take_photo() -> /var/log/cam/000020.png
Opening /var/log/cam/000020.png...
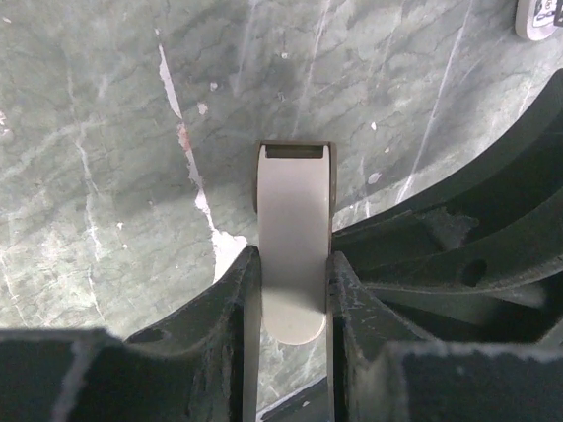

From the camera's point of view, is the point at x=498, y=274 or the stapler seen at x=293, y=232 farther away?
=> the stapler seen at x=293, y=232
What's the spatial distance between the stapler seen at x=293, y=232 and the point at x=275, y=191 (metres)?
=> 0.014 m
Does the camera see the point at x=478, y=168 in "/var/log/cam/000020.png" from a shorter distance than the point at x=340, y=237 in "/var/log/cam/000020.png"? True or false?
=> true
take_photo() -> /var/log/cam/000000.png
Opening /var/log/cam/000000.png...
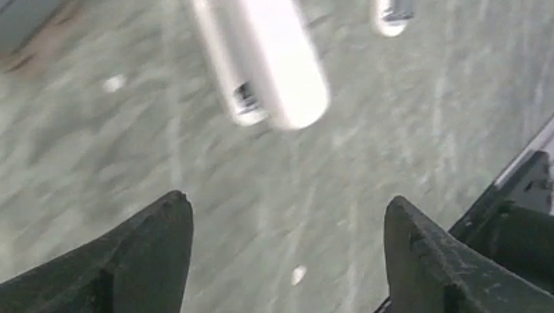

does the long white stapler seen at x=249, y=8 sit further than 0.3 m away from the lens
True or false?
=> false
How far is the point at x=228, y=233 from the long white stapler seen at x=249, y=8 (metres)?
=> 0.121 m
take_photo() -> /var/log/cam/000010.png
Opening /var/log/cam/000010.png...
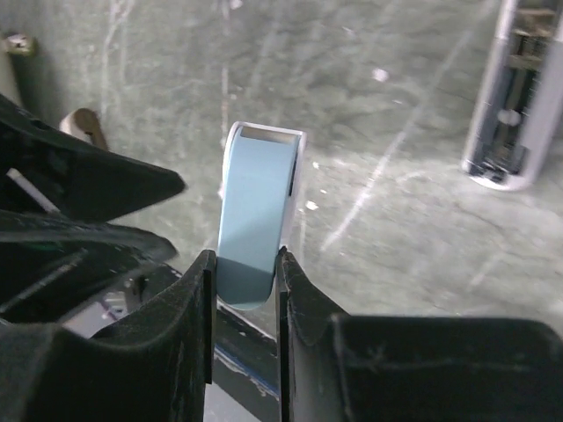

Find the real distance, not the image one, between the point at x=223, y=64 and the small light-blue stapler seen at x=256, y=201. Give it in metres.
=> 0.179 m
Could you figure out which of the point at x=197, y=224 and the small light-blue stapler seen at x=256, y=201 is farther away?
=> the point at x=197, y=224
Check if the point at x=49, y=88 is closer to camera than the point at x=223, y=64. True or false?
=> false
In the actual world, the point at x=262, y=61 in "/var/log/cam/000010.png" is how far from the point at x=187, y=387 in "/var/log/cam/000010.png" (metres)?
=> 0.216 m
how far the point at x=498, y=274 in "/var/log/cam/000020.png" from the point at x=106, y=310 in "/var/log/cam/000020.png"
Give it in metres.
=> 0.146 m
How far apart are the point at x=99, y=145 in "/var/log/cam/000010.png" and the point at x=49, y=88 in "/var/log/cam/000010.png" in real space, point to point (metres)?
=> 0.132 m
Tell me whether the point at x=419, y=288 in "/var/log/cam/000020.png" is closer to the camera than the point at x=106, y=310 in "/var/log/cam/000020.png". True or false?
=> true
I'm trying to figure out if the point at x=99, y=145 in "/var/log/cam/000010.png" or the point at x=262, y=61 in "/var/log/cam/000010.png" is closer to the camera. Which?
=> the point at x=262, y=61 in "/var/log/cam/000010.png"
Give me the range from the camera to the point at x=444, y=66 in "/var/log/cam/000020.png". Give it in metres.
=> 0.197 m
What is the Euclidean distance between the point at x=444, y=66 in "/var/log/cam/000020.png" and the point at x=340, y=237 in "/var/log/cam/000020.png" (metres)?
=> 0.100 m
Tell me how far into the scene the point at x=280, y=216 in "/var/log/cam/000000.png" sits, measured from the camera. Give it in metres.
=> 0.329 m
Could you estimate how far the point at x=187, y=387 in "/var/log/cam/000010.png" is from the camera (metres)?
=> 0.081 m
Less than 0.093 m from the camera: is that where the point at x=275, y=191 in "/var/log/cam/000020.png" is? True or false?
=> false
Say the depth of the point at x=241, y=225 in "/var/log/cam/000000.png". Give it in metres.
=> 0.311 m
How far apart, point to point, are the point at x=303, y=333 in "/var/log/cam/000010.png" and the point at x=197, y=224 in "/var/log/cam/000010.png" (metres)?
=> 0.301 m
